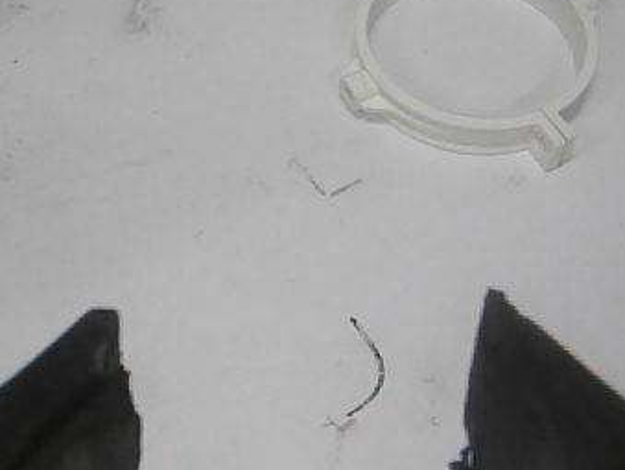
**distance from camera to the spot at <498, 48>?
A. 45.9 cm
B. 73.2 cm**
A.

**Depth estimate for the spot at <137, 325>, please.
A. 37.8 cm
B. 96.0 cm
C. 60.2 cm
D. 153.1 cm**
A.

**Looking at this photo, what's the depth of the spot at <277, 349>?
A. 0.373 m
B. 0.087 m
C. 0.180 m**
A.

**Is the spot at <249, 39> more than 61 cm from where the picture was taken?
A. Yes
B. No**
B.

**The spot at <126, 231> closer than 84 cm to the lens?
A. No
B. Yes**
B.

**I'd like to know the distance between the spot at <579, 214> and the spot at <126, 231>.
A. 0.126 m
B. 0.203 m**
B.

